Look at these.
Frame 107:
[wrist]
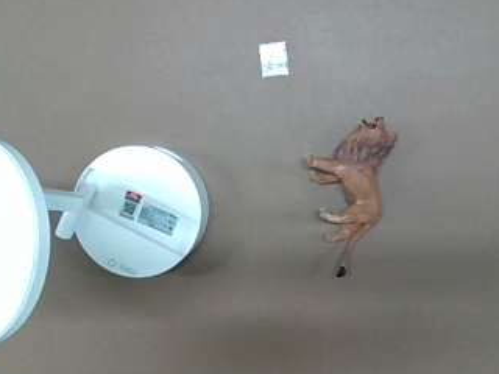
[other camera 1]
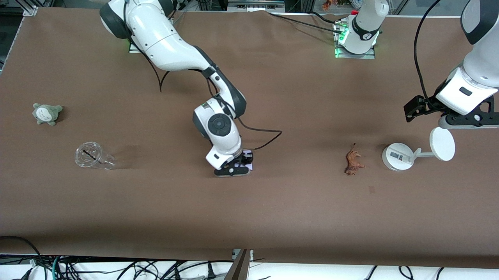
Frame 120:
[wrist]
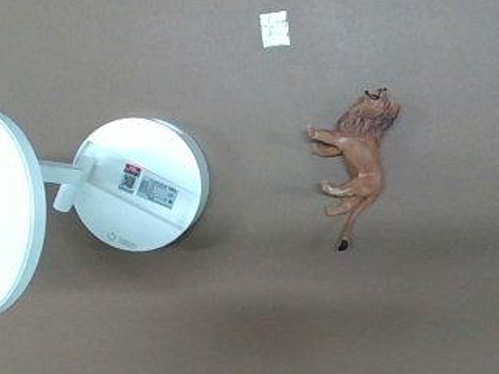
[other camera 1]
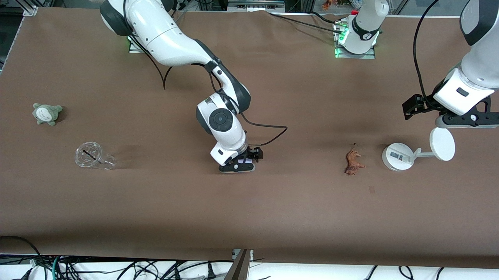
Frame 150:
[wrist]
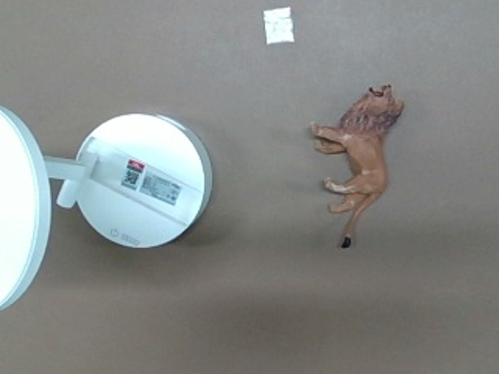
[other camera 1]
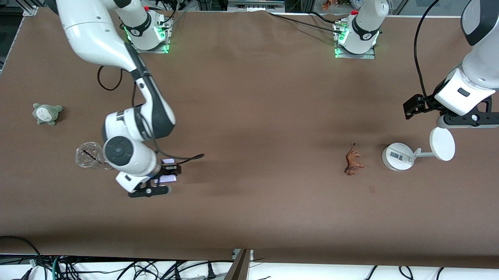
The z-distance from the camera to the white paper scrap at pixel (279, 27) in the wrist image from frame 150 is 53.0 centimetres.
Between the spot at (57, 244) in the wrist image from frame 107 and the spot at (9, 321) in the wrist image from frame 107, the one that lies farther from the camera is the spot at (57, 244) in the wrist image from frame 107.
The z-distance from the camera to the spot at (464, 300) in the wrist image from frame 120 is 54.2 centimetres.
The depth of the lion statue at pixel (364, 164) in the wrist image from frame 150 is 51.8 centimetres.
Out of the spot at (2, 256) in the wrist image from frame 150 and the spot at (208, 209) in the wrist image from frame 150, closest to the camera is the spot at (2, 256) in the wrist image from frame 150.
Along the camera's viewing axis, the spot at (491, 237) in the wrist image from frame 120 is 53.2 centimetres out.
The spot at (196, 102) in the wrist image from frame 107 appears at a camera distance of 55.5 centimetres.
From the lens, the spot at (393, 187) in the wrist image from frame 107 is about 54.2 centimetres away.
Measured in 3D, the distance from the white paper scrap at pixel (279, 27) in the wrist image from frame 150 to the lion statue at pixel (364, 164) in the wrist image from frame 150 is 14.2 centimetres.
